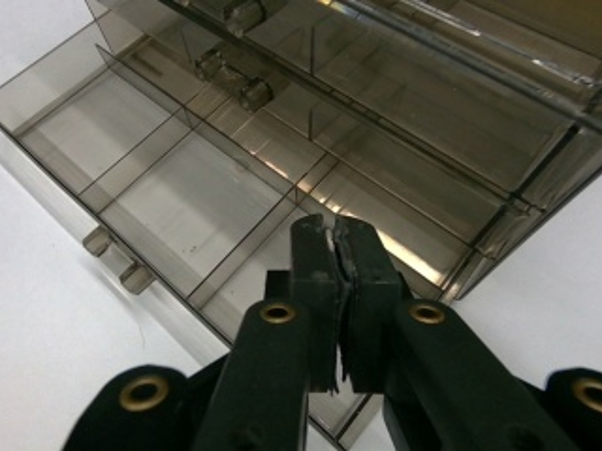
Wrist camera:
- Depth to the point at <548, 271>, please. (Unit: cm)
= 17.3
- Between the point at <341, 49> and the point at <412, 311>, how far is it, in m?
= 0.076
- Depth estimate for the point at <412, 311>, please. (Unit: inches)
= 2.8
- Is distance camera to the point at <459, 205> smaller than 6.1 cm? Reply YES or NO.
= NO
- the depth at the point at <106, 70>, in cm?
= 23.3
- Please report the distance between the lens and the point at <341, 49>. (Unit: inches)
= 4.4
